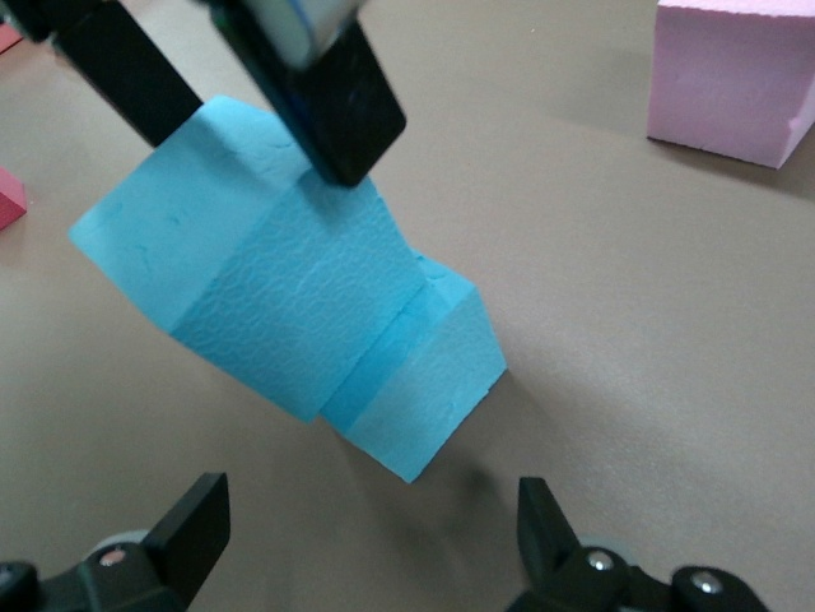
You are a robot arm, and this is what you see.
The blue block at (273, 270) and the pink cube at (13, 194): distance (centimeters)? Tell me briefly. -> distance from the blue block at (273, 270) to the pink cube at (13, 194) is roughly 45.1cm
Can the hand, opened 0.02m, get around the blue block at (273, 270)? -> No.
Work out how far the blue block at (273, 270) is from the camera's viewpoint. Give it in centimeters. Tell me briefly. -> Along the camera's viewing axis, the blue block at (273, 270) is 11.3cm out.
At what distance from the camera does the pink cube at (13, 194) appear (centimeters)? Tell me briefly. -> The camera is separated from the pink cube at (13, 194) by 42.4cm.
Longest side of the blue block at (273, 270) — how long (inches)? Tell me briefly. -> The object referred to as the blue block at (273, 270) is roughly 3.1in long.
